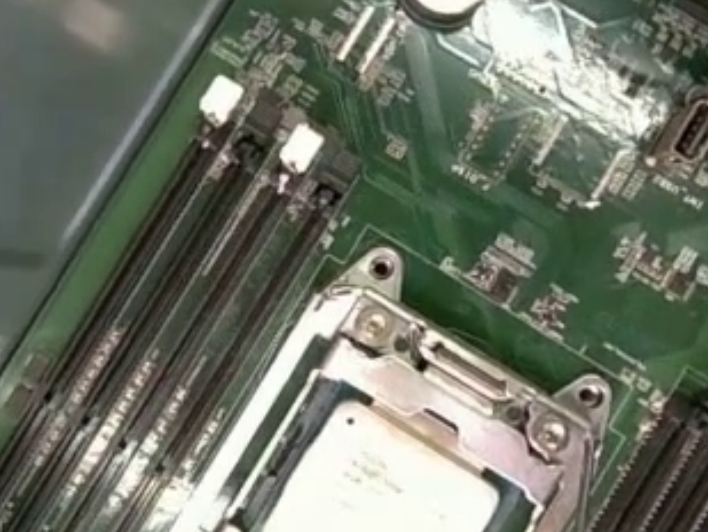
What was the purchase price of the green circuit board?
That cannot be determined from the photo.
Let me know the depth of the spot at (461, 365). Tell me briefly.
Roughly 20.6 cm from the viewpoint.
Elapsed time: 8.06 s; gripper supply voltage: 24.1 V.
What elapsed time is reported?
The reported elapsed time is 8.06 s.
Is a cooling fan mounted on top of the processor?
No, there is not.
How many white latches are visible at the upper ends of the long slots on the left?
Two.
